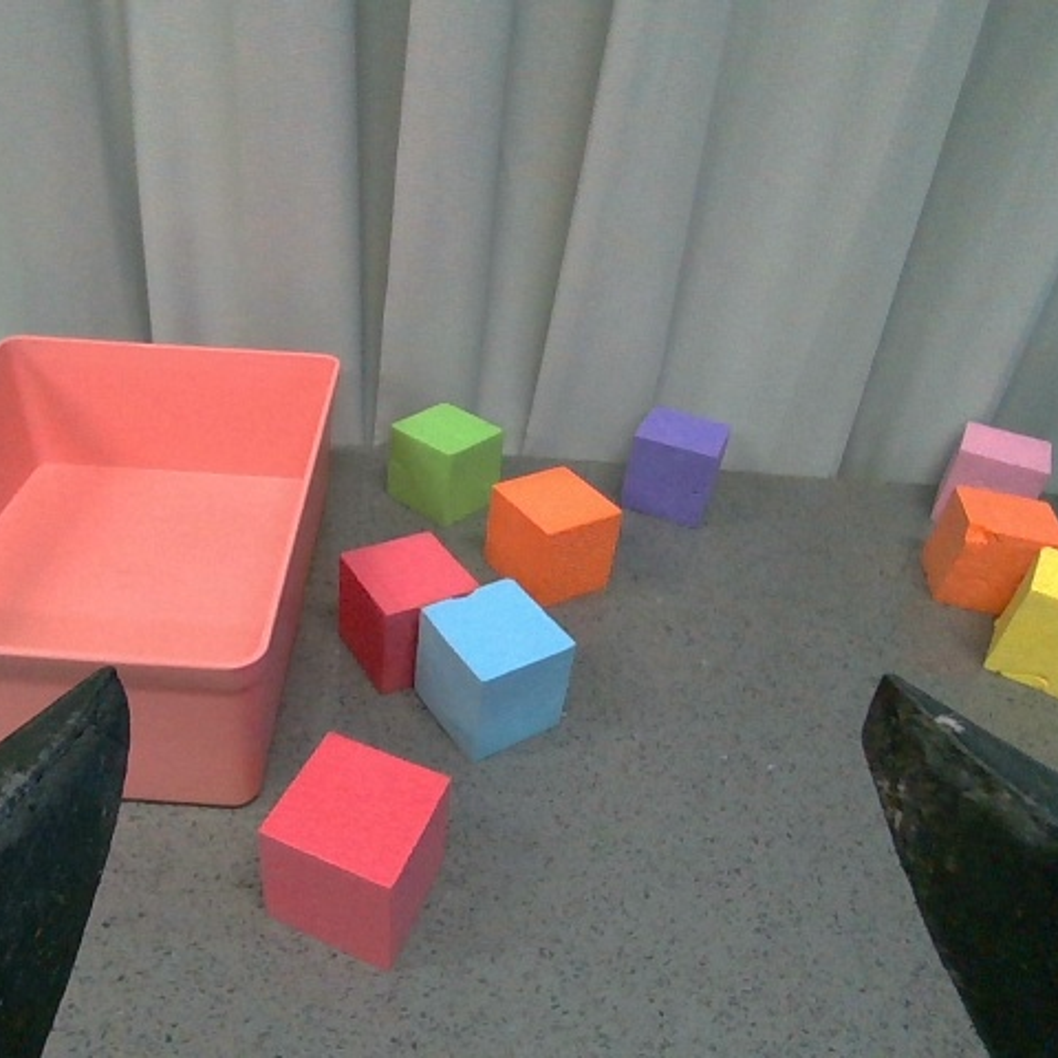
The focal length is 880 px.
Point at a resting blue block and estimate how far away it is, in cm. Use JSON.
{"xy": [494, 660], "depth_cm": 42.7}
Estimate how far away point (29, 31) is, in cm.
57.9
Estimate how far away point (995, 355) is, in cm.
65.5
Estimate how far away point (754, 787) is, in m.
0.448
